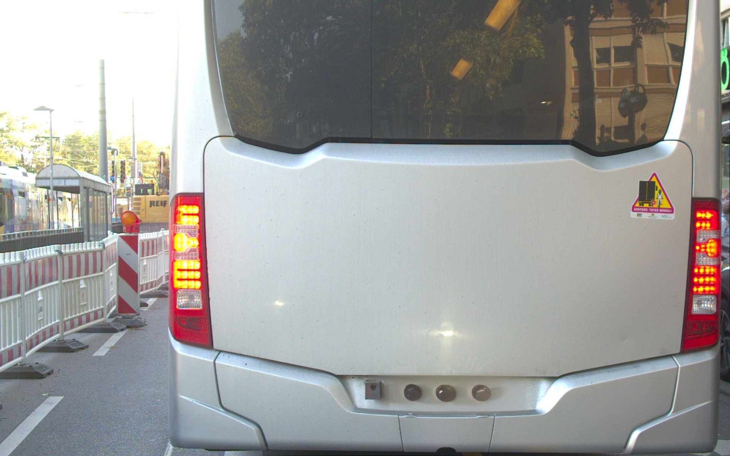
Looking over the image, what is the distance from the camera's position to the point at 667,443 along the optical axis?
570 centimetres

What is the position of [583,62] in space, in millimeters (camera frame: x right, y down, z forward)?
(960, -691, 5648)

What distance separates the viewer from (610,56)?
5706 millimetres

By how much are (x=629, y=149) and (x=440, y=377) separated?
1.30 meters

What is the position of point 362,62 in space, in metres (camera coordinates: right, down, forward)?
(0.00, -0.70, 5.66)

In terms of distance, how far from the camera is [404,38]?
224 inches

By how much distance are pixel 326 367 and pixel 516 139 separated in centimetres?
129

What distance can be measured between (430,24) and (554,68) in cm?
57

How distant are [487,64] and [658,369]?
1526mm

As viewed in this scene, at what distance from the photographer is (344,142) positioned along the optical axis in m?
5.68

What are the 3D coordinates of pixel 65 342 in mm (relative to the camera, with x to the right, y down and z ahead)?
(-3130, 1246, 13727)

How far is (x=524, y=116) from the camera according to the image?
18.9 ft

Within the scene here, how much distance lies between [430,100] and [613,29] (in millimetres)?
850

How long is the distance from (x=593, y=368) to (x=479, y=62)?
4.66 ft

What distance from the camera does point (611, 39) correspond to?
575cm

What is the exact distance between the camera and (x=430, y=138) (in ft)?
18.8

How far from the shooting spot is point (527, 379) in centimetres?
569

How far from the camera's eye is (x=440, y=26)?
18.6 ft
